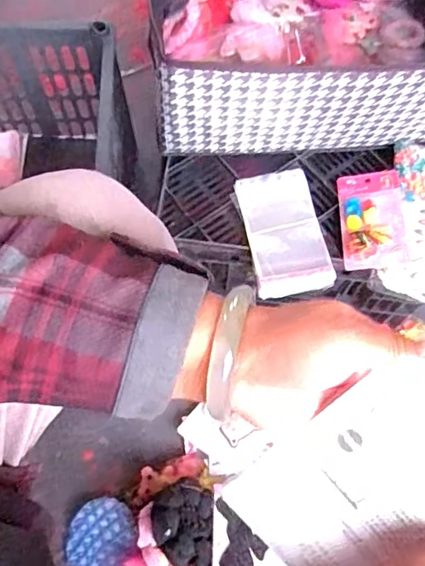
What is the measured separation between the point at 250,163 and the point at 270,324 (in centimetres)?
48.8

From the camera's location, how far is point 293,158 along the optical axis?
726 millimetres

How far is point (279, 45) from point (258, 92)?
0.475 ft

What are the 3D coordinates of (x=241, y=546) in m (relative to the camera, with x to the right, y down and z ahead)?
(0.035, 0.314, 0.648)

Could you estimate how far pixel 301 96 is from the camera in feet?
1.916

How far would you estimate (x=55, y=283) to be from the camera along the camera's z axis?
28.1 centimetres

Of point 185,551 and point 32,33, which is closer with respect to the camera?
point 185,551

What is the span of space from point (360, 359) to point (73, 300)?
150 millimetres

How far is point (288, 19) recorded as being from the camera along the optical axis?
2.359 feet

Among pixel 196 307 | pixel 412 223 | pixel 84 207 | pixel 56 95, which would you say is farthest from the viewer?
pixel 56 95

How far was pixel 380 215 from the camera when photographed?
662 mm

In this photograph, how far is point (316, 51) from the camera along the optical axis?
721 millimetres

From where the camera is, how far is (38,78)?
0.800m

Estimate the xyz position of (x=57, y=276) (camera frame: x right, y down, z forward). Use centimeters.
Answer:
(-8.2, -0.4, 28.2)

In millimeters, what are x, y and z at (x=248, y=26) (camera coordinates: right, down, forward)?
(48, -346, 684)

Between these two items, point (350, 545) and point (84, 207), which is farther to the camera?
point (84, 207)

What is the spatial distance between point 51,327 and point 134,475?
53.3 cm

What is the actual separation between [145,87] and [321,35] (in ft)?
1.517

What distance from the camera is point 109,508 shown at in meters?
0.710

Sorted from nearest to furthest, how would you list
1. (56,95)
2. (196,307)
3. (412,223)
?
(196,307), (412,223), (56,95)

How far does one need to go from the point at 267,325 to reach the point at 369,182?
478 mm

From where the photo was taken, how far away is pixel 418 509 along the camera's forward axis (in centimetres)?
28.5

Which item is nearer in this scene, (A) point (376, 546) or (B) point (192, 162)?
(A) point (376, 546)
